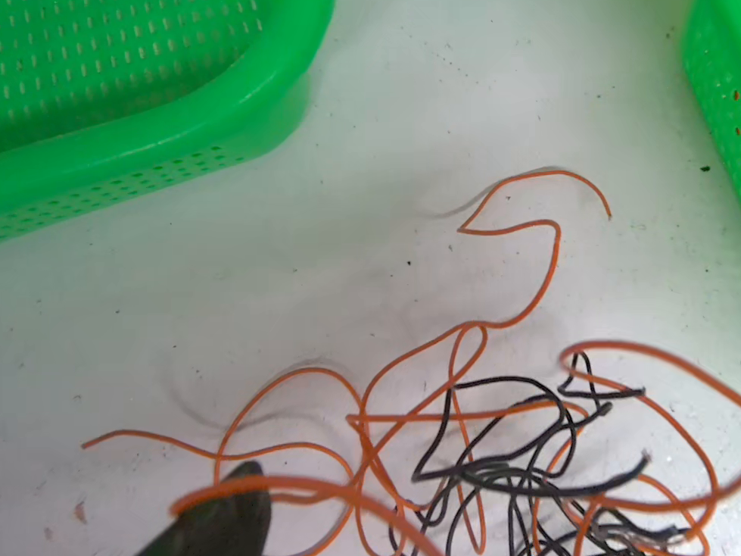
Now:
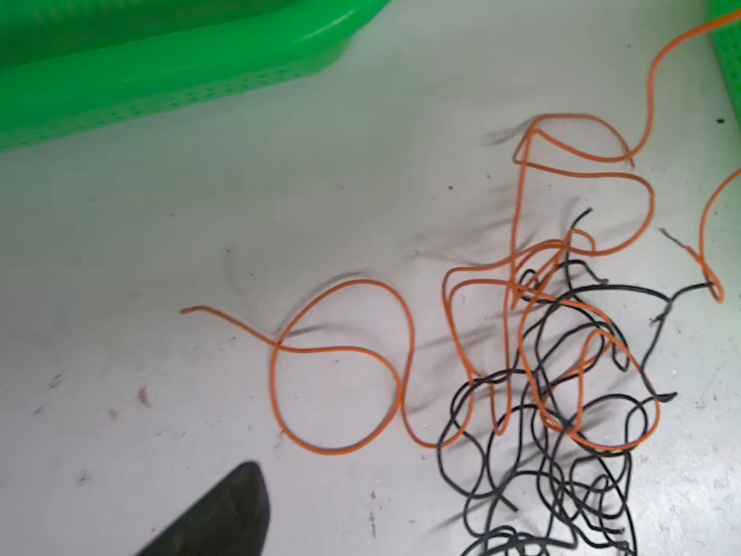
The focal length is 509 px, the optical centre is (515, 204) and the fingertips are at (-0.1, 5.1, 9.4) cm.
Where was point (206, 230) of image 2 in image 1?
[149, 327]
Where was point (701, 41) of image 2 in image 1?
[677, 85]
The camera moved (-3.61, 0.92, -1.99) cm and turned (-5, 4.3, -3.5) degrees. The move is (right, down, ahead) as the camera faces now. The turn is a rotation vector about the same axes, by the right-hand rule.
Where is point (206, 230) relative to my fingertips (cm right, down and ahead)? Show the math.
Match in image 1: (149, 327)
Lens distortion: small
With the camera's turn undone = (149, 327) rotated by (5, -4.3, 3.5) degrees = (88, 262)
Shift in x = 88 − 206 = -118 px
Pixels from centre = 88 − 515 = -427 px
Depth = (focal length × move right − pixels from centre × move ahead) ÷ shift = (509 × (-3.61) − (-427) × (-1.99)) ÷ (-118) = (-1837.49 − 849.73) ÷ (-118) = -2687.22 ÷ (-118) = 22.8 cm
Right of the camera = (x − centre x) × depth ÷ focal length = (206 − 515) × 22.8 ÷ 509 = -13.8 cm
Down from the camera = (y − centre y) × depth ÷ focal length = (230 − 204) × 22.8 ÷ 509 = 1.2 cm
Offset = (right, down, depth) − fingertips = (-13.8, 1.2, 22.8) − (-0.1, 5.1, 9.4) = (-13.7, -3.9, 13.4) cm
Between the fingers? no
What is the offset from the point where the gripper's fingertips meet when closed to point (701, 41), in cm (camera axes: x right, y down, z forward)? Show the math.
Match in image 1: (677, 85)
Lens distortion: small
With the camera's turn undone = (677, 85) rotated by (5, -4.3, 3.5) degrees = (647, 49)
Shift in x = 647 − 701 = -54 px
Pixels from centre = 647 − 515 = 132 px
Depth = (focal length × move right − pixels from centre × move ahead) ÷ shift = (509 × (-3.61) − 132 × (-1.99)) ÷ (-54) = (-1837.49 − (-262.68)) ÷ (-54) = -1574.81 ÷ (-54) = 29.2 cm
Right of the camera ≈ 10.7 cm
Down from the camera ≈ -8.8 cm
Offset = (right, down, depth) − fingertips = (10.7, -8.8, 29.2) − (-0.1, 5.1, 9.4) = (10.8, -13.9, 19.8) cm
Between the fingers? no
